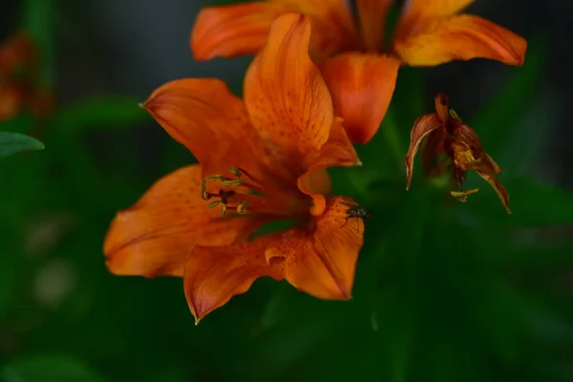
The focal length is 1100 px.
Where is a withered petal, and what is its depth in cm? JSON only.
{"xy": [417, 138], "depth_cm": 39.3}
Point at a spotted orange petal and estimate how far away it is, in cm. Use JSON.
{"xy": [288, 97], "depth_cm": 42.8}
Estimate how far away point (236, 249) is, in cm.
43.4
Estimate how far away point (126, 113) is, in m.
0.564
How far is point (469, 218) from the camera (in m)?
0.476
